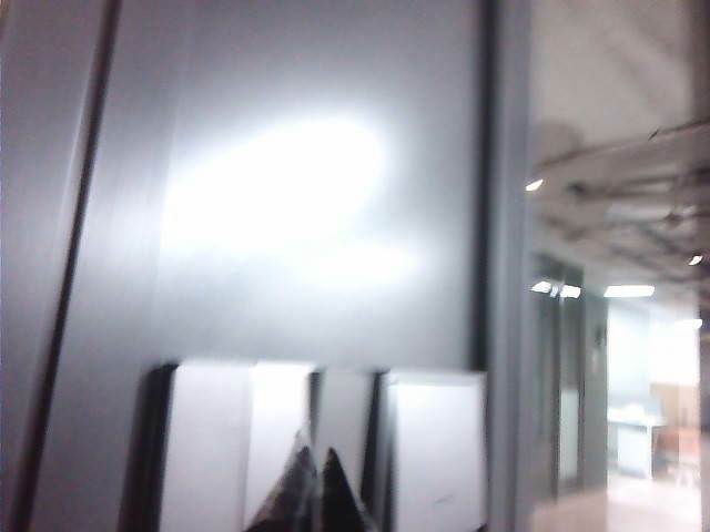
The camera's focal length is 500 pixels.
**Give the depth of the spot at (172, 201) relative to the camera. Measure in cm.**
17.1 centimeters.

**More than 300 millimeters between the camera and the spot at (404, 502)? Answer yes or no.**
No.

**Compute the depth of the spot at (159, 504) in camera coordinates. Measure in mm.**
154 millimeters.

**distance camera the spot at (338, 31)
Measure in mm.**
248 millimeters.

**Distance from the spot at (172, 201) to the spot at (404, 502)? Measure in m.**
0.163 meters.

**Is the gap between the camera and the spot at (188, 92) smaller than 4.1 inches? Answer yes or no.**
No.

